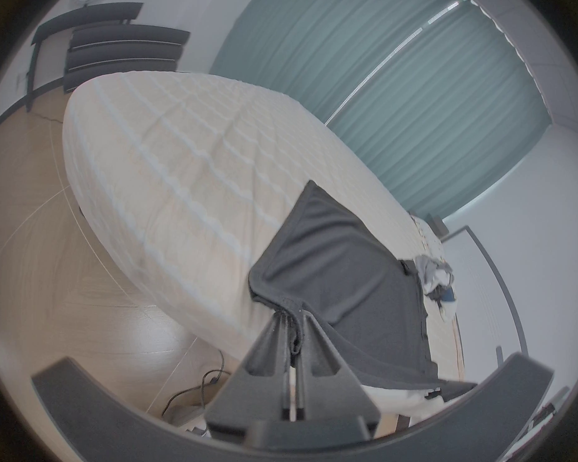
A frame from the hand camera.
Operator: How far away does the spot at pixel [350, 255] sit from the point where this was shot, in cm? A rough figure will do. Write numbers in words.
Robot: Thirty-three centimetres.
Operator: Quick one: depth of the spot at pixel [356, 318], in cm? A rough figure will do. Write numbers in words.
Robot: Twenty-five centimetres.
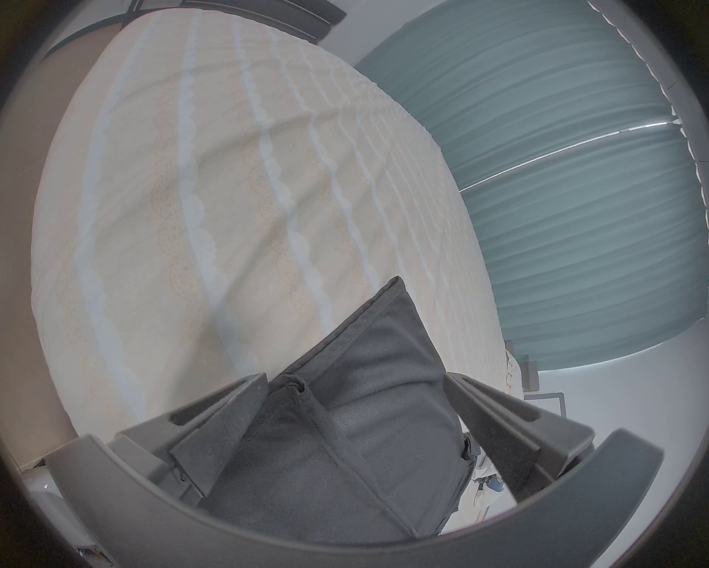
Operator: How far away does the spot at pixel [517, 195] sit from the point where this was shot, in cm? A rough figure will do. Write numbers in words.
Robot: One hundred centimetres.
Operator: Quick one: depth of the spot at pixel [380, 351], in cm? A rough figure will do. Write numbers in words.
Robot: Nineteen centimetres.
